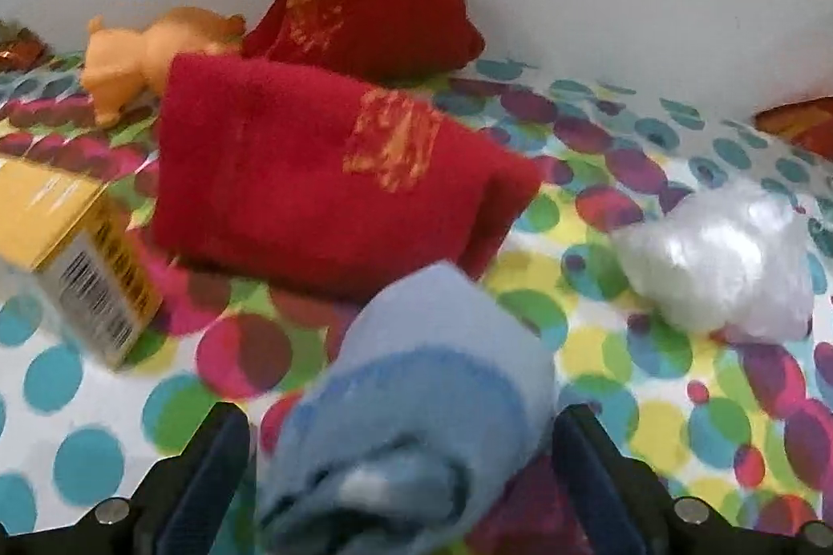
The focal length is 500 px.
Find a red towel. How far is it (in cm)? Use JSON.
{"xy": [314, 180], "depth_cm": 13.1}
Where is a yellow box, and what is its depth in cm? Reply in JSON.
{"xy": [42, 231], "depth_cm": 9.8}
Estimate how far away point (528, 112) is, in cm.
21.7
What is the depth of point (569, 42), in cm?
23.3
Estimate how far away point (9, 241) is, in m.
0.10
